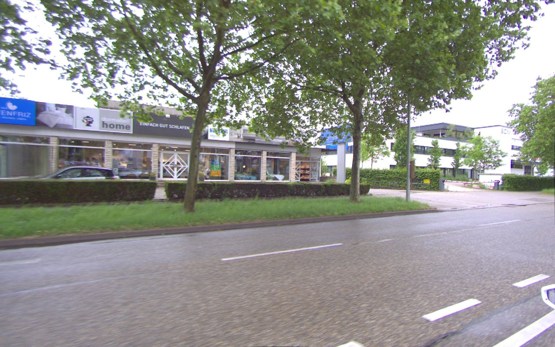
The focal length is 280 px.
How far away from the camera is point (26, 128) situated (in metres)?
17.4

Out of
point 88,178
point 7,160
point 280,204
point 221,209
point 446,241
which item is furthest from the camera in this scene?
point 7,160

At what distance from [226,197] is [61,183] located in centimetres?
662

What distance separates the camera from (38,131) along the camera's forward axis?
17731 millimetres

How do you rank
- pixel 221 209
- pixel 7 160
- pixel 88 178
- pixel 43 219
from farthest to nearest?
pixel 7 160 → pixel 88 178 → pixel 221 209 → pixel 43 219

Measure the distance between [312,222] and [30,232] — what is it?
25.5ft

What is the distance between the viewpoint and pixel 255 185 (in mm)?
15849

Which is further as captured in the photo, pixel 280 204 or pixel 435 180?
pixel 435 180

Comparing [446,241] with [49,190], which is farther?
[49,190]

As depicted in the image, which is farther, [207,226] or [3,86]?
[3,86]

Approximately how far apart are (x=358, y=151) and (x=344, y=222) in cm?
547

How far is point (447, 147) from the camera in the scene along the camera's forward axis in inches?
2227

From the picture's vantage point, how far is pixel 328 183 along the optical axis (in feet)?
59.6

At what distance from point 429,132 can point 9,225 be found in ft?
217

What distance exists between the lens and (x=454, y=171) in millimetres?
52111

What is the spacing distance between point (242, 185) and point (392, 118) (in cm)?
851

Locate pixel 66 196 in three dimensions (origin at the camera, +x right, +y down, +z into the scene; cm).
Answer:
(-886, 83, 1182)

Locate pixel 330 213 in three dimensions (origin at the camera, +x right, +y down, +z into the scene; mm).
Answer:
(1935, 1387, 10898)

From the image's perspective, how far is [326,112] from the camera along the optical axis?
14.2 meters

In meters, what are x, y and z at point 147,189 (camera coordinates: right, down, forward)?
(-6.15, 0.64, 13.25)

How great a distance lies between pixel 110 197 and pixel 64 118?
31.4 feet

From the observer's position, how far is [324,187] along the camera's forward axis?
722 inches

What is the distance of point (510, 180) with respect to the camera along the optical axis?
1219 inches
